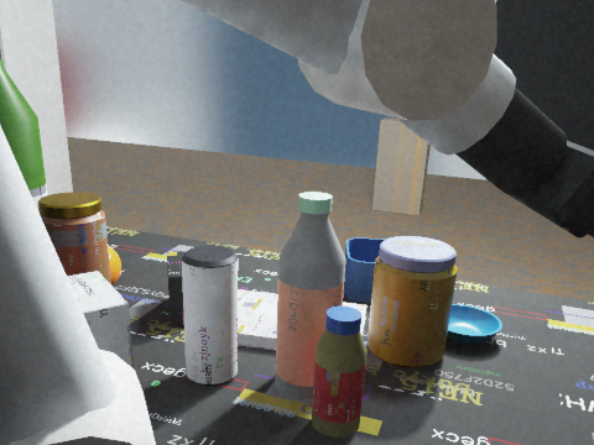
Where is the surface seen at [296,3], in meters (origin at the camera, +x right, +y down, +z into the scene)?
(0.000, -0.098, 0.261)

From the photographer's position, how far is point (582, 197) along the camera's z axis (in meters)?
0.320

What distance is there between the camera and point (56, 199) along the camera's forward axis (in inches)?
25.13

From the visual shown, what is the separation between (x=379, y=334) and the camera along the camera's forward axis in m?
0.600

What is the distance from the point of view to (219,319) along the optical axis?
52.6cm

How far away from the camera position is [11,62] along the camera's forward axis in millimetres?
2036

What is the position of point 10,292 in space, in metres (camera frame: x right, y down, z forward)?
(-0.116, 0.029, 0.225)

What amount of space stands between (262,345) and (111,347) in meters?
0.225

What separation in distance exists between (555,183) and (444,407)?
279mm

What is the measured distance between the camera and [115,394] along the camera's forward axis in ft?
0.910

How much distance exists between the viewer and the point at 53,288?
24.1 cm

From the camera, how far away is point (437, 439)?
482mm
